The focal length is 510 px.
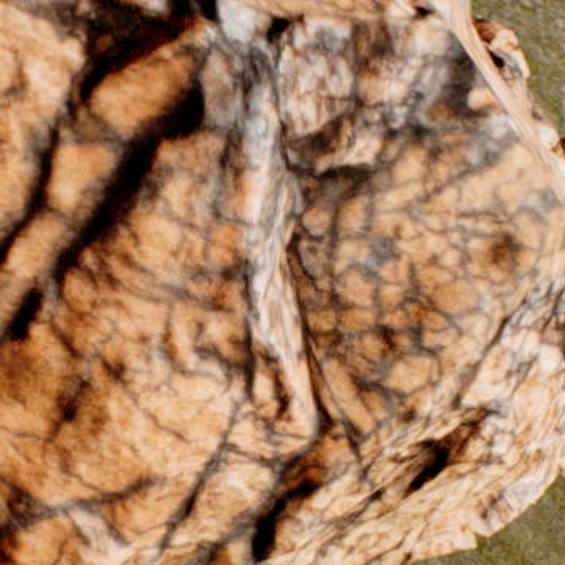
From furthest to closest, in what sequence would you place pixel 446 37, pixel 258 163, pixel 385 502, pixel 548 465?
pixel 548 465 → pixel 385 502 → pixel 446 37 → pixel 258 163

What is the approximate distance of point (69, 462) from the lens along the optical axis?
18.6 ft

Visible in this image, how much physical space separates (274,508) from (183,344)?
2.71m

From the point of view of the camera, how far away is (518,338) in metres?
6.82

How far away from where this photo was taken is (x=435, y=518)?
9.40 m

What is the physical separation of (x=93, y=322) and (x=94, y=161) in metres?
1.68

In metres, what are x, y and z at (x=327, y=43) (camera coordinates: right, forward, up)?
(0.45, 5.73, 2.58)

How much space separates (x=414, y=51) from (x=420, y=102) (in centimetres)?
57

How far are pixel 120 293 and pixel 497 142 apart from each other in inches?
190

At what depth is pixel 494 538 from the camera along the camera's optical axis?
1094 centimetres

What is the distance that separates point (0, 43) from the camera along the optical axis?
503cm

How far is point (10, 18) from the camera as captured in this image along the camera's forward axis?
5.01 meters

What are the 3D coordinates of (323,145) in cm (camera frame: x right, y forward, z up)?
(44, 592, 154)

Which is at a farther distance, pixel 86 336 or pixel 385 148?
pixel 385 148

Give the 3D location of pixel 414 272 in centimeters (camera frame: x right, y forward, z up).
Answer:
(158, 640, 10)

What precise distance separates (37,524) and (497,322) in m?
6.21

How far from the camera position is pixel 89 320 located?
5298mm

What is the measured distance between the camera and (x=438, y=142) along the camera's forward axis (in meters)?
6.47

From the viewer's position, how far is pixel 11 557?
5965 mm

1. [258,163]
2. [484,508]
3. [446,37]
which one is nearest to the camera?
[258,163]

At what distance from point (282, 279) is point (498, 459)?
15.3ft

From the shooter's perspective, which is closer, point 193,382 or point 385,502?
point 193,382

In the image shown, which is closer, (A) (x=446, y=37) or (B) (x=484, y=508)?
(A) (x=446, y=37)
